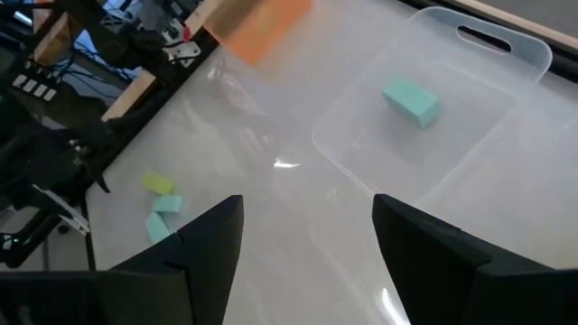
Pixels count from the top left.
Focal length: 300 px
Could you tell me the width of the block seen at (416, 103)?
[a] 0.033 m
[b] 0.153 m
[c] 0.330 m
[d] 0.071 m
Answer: [a] 0.033 m
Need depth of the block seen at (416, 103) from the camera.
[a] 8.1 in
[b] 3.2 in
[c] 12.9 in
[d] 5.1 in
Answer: [c] 12.9 in
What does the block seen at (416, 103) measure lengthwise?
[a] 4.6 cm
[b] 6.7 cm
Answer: [b] 6.7 cm
